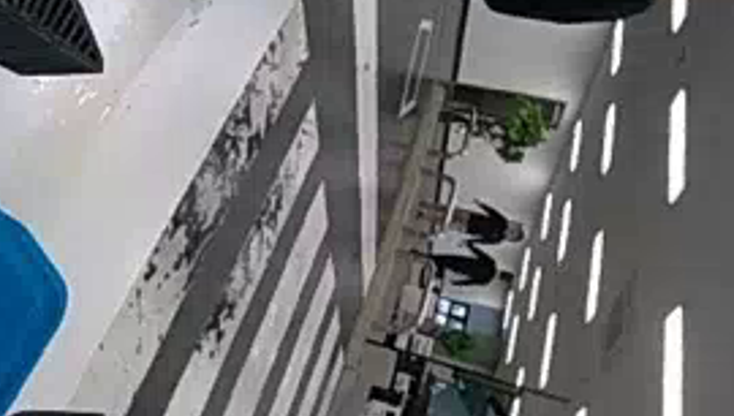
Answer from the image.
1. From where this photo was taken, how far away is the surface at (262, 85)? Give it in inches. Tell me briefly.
Measured from the camera, the surface at (262, 85) is 107.2 inches away.
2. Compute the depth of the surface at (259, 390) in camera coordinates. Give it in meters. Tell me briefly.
The camera sees the surface at (259, 390) at a depth of 3.699 meters.
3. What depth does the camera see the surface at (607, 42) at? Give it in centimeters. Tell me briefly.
From where the picture was taken, the surface at (607, 42) is about 893.9 centimeters away.
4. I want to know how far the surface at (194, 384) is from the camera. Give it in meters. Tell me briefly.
The depth of the surface at (194, 384) is 2.673 meters.
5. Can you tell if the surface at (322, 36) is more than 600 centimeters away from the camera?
no
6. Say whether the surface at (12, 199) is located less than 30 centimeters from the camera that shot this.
no
